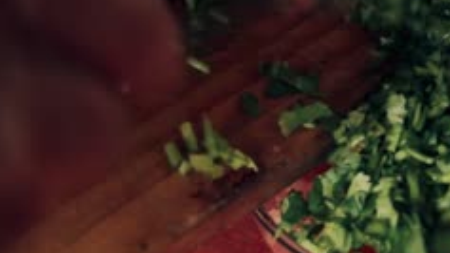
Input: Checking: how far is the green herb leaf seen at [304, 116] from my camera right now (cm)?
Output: 59.5 cm
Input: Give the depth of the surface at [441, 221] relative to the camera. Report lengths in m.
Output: 0.574 m
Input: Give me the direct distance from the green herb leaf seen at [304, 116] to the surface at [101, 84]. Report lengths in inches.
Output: 6.8 in
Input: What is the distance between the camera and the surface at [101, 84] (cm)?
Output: 43.2 cm
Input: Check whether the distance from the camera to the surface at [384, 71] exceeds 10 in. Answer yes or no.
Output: yes
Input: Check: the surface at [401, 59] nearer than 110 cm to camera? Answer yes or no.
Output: yes
